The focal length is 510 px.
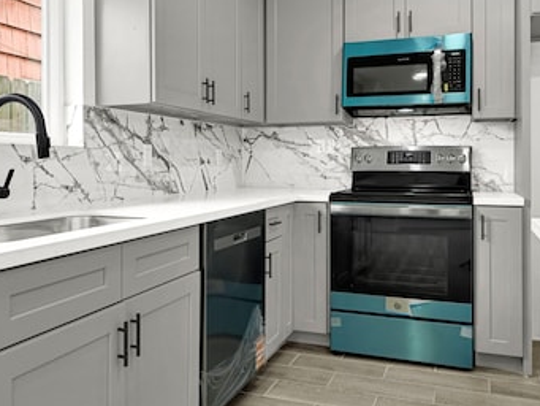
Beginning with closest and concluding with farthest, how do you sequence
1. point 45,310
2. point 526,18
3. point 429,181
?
point 45,310
point 526,18
point 429,181

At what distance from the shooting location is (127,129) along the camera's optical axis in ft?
8.51

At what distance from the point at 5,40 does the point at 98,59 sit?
384mm

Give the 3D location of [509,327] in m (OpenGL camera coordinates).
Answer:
(1.28, -0.66, -2.74)

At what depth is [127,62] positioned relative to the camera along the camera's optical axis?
88.8 inches

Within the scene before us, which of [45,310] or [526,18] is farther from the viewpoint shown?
[526,18]

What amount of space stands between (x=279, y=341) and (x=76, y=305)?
5.56 feet

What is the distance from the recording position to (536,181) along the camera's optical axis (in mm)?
3179

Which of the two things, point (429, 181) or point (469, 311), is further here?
point (429, 181)

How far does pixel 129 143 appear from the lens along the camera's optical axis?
2606mm

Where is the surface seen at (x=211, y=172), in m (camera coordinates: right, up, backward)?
(-0.39, 0.22, -3.43)

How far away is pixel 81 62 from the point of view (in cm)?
225

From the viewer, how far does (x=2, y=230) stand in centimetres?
173

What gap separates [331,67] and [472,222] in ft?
4.35

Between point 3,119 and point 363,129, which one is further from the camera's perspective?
point 363,129

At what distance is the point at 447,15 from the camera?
296cm

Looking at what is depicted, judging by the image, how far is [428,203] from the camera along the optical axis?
275cm

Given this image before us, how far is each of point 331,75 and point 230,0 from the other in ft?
2.67

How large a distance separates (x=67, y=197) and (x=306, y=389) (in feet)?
4.77

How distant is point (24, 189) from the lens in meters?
2.04

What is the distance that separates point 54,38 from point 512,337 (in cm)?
272

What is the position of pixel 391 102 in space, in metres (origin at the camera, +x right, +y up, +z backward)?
(0.74, 0.62, -3.04)

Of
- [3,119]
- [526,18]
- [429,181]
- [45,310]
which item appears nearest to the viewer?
[45,310]
